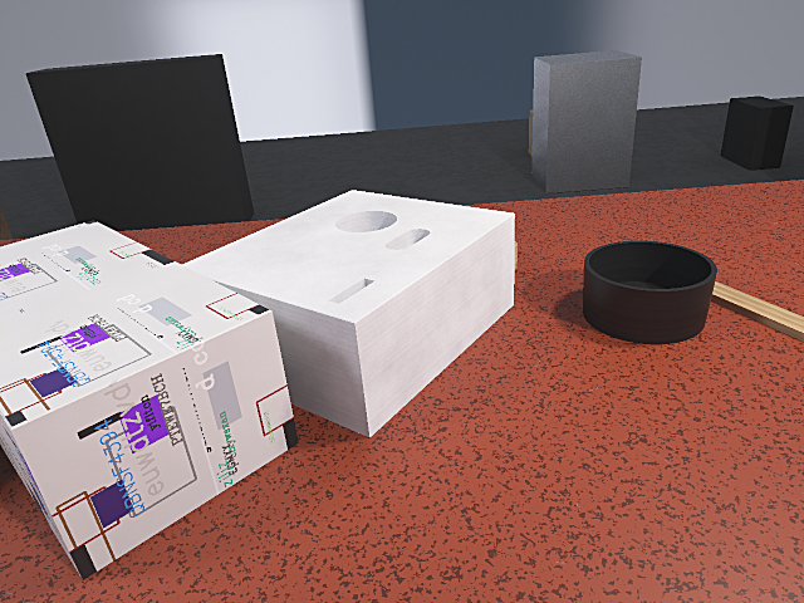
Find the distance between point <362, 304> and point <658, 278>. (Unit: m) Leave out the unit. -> 0.264
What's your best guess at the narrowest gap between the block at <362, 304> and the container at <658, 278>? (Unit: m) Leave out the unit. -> 0.051
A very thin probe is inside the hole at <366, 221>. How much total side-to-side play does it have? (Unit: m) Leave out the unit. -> 0.047
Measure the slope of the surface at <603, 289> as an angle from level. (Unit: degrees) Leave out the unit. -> 89
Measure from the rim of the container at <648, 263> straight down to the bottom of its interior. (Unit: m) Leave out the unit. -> 0.033
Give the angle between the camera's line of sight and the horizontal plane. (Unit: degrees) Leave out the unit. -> 27
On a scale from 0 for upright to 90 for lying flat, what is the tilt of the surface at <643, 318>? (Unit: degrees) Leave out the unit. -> 2
